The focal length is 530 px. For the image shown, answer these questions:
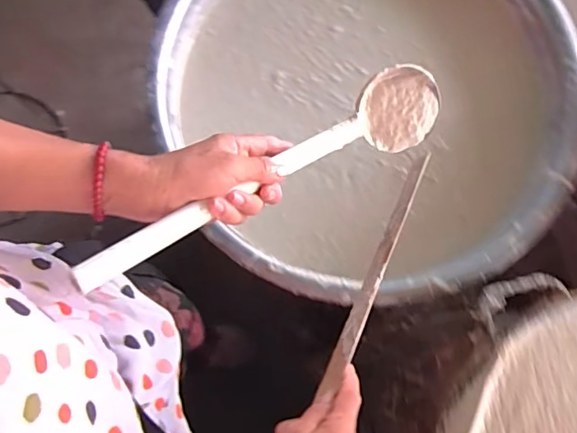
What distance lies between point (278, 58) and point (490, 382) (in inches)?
20.82

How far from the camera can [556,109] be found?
0.721 metres

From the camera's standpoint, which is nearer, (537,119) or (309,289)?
(309,289)

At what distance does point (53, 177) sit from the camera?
1.297ft

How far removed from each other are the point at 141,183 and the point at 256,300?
0.918 meters

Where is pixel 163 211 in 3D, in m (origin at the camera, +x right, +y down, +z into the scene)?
(-0.100, -0.004, 0.420)

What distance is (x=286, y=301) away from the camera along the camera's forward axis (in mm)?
1291

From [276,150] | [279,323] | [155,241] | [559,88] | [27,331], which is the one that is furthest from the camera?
[279,323]

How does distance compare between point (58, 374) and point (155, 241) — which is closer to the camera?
point (58, 374)

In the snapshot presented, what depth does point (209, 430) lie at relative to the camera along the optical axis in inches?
45.95

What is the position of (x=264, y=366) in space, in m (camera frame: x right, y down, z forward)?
(-0.056, 0.354, 1.243)

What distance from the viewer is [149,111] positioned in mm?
695

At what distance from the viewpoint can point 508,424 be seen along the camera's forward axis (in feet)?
1.536

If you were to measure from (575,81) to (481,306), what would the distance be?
35.3 cm

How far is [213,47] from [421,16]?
1.020 ft

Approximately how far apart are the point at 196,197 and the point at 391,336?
63.8 cm

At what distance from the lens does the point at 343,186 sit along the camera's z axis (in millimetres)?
734

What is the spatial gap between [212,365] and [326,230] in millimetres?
650

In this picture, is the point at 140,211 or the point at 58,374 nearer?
the point at 58,374

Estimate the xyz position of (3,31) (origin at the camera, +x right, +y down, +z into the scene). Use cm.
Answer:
(-79.4, -51.5, 147.1)

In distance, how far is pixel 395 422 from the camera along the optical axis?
0.754m

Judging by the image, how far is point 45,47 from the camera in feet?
4.922

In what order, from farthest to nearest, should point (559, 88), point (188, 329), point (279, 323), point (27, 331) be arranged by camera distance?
1. point (279, 323)
2. point (559, 88)
3. point (188, 329)
4. point (27, 331)
